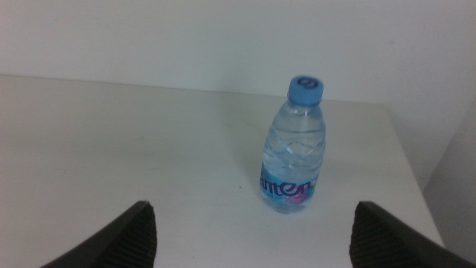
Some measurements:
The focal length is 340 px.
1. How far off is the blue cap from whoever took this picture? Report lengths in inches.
11.6 in
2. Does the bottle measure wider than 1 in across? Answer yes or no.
yes
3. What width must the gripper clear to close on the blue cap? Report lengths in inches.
1.2 in
